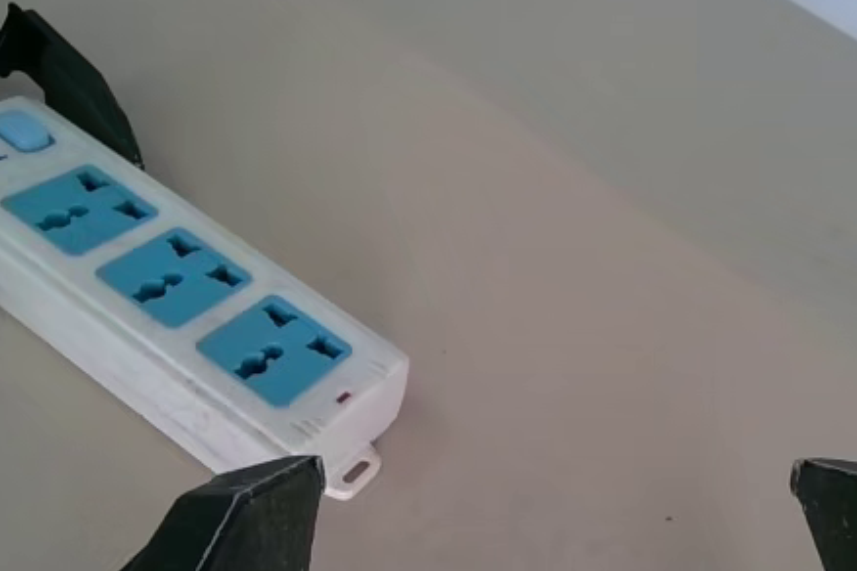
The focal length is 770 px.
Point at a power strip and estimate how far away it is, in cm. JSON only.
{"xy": [184, 321], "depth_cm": 22.3}
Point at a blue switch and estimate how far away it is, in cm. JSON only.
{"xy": [20, 130], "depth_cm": 25.1}
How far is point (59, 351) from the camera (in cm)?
25.4
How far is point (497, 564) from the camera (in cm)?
25.1
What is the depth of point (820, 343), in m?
0.369
